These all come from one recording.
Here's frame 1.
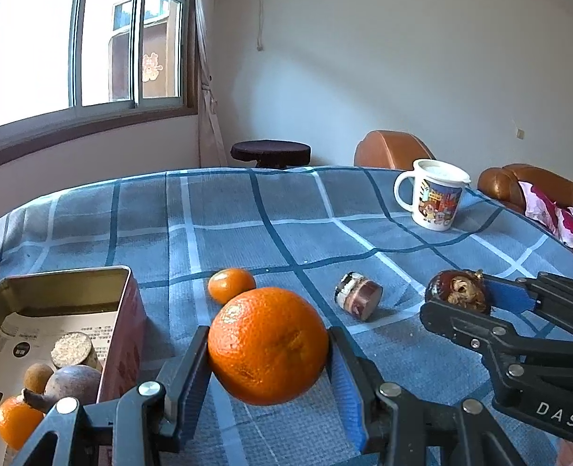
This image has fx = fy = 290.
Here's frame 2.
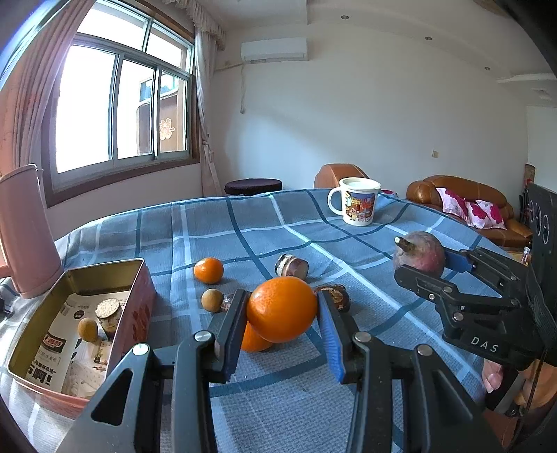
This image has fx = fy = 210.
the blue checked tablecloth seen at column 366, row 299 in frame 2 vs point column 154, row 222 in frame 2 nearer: The blue checked tablecloth seen at column 366, row 299 in frame 2.
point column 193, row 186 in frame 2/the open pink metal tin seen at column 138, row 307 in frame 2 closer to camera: The open pink metal tin seen at column 138, row 307 in frame 2.
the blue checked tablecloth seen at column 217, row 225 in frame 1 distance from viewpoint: 36.9 cm.
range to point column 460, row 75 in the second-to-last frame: 192.7 cm.
